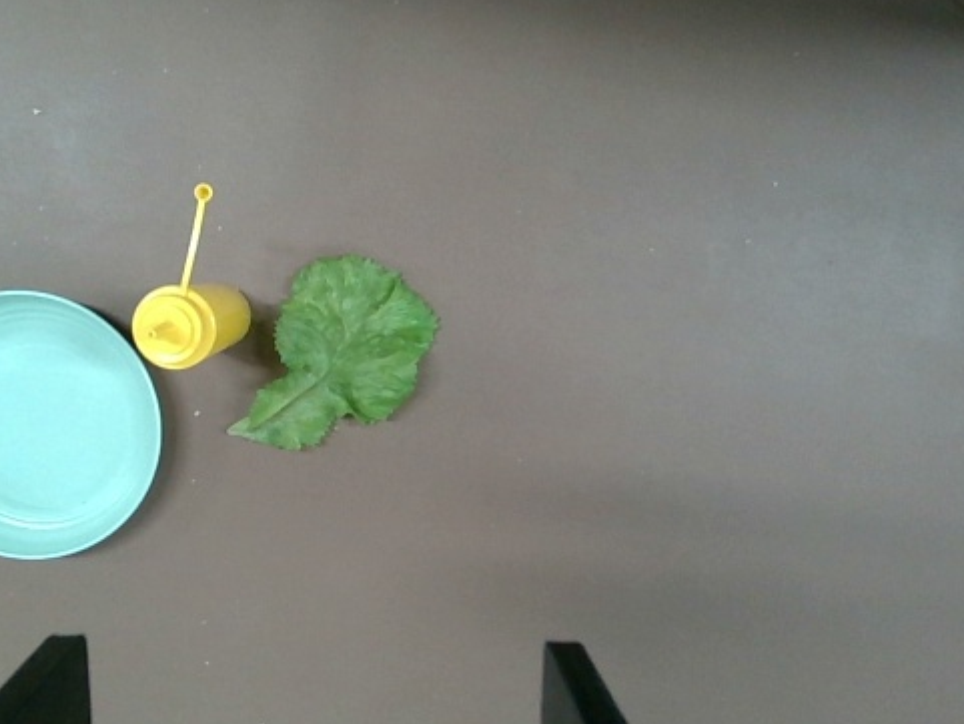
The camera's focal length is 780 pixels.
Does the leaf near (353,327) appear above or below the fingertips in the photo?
above
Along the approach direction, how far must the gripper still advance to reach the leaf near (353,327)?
approximately 16.1 in
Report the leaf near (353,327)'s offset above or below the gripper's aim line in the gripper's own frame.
up 1.9 in
